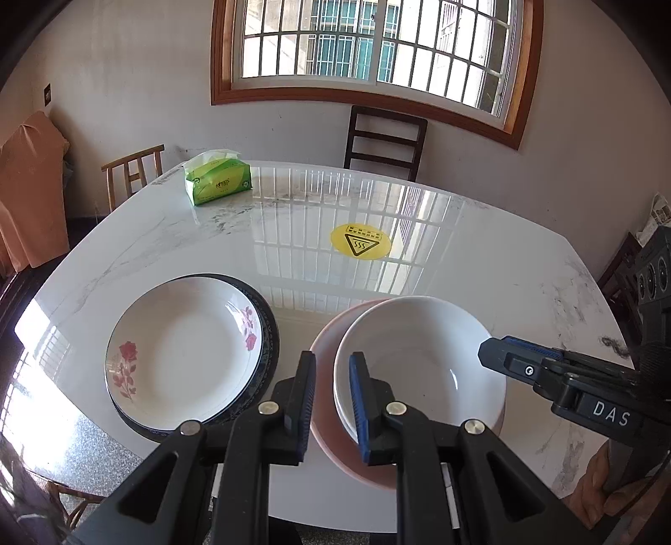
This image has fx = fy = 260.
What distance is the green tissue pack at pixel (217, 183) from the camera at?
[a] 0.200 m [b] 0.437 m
b
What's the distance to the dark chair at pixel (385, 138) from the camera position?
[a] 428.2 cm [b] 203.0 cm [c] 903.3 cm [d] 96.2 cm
d
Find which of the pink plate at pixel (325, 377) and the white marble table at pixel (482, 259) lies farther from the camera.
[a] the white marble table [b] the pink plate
a
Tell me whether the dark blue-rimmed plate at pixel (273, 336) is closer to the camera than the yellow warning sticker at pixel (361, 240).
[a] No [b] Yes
b
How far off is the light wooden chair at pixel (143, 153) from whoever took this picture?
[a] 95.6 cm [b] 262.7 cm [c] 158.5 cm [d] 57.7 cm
a
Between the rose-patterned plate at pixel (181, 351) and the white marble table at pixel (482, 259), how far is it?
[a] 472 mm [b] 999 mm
a
